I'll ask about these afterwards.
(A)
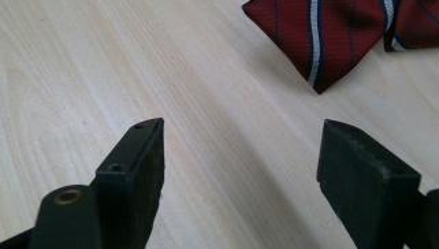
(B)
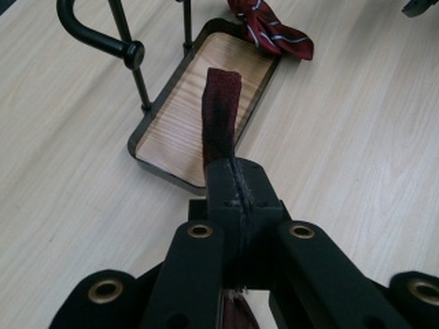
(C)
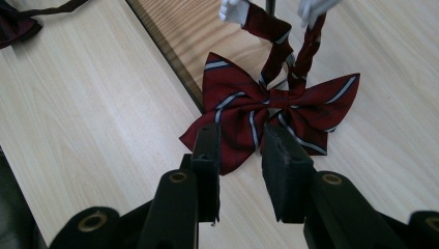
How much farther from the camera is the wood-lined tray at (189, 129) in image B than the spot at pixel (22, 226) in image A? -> 6.4 in
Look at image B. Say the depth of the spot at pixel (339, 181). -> 12.3 in
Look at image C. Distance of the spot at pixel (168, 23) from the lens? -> 9.7 in
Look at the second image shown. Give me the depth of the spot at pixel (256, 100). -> 13.1 in
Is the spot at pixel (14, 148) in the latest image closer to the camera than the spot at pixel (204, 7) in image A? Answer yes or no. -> no
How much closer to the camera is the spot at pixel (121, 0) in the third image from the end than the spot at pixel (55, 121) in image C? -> 2.9 in
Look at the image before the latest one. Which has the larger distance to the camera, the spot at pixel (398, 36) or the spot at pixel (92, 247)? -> the spot at pixel (398, 36)
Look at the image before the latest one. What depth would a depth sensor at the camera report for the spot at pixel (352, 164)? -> 12.6 in
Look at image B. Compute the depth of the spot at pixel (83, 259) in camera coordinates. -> 10.9 in
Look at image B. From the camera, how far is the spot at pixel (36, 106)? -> 13.3 in
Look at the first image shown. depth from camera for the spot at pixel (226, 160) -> 6.1 in
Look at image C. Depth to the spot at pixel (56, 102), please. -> 10.4 in
